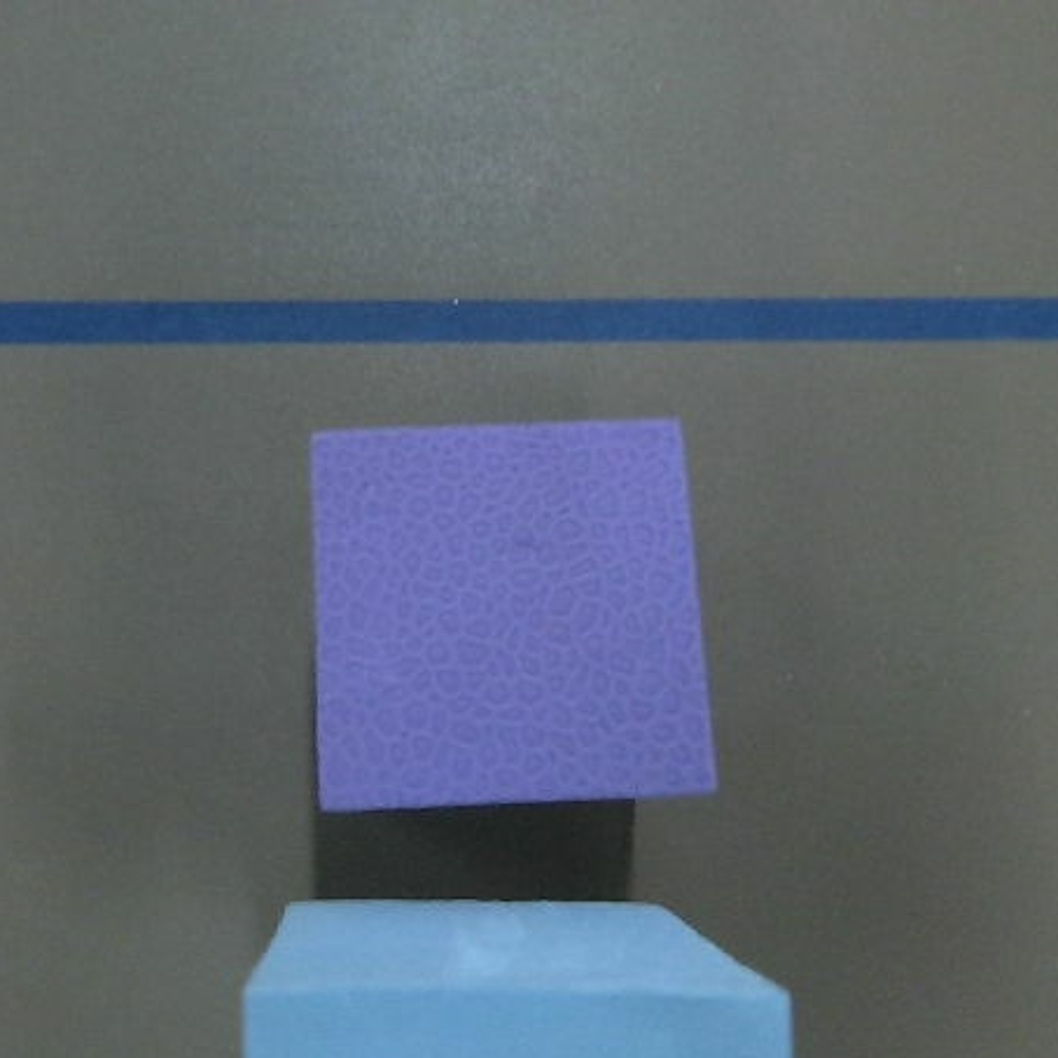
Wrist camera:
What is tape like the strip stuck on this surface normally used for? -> Marking or masking surfaces
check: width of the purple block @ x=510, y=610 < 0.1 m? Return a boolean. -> True
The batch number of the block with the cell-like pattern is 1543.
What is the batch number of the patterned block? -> The patterned block's batch number is 1543.
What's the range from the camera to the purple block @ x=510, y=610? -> About 0.169 m.
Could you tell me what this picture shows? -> A purple block with a pebbled pattern on top sits on a grey surface crossed by a dark blue strip, with a light blue blocky object at the bottom edge.
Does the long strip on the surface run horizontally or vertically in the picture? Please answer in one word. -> Horizontally
